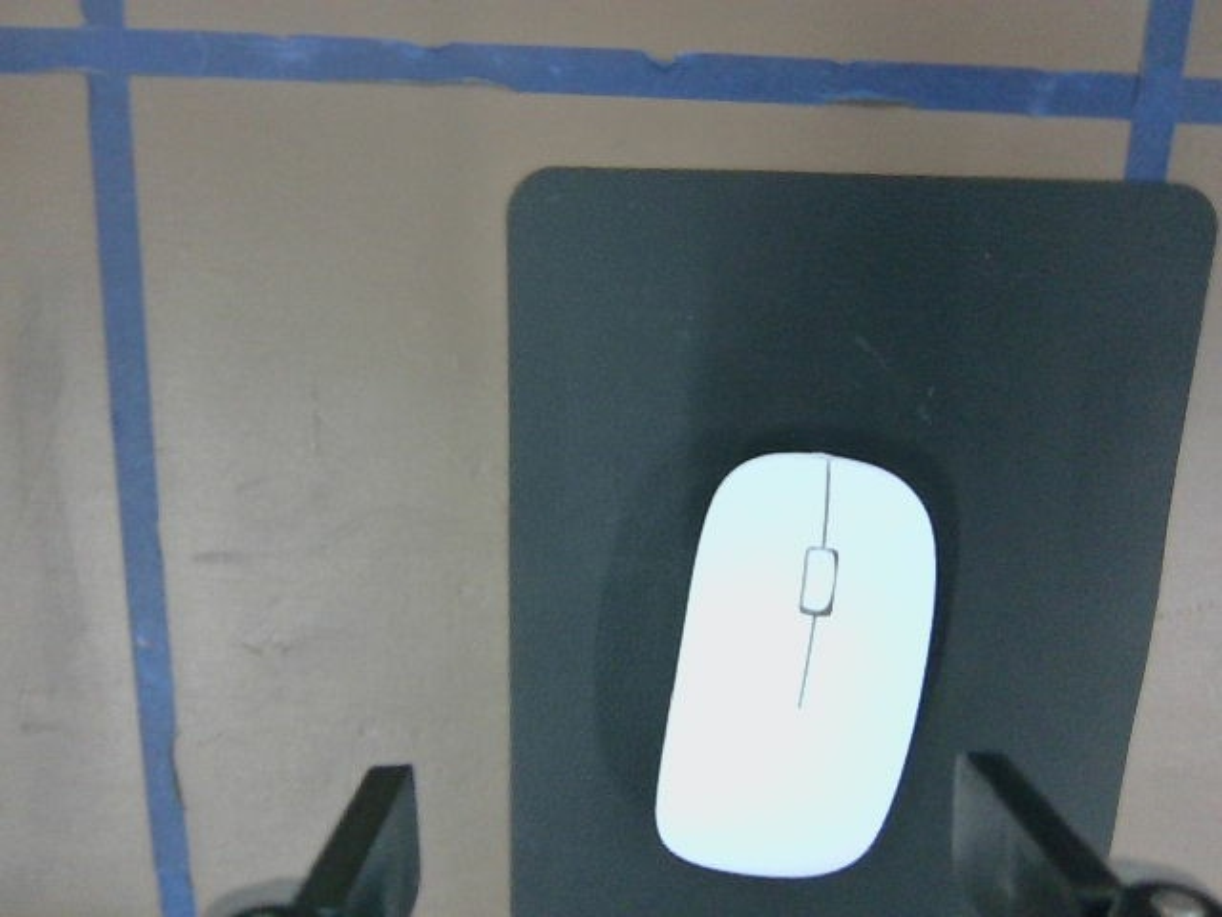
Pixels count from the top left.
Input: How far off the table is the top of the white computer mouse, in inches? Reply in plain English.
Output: The top of the white computer mouse is 0.9 in above the table.
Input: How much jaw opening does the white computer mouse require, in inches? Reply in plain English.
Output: The span of the white computer mouse from edge to edge is 2.3 in.
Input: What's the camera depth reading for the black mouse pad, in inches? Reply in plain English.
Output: The black mouse pad appears at a camera distance of 8.3 in.
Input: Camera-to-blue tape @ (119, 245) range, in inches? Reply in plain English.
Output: The camera sees the blue tape @ (119, 245) at a depth of 8.2 in.
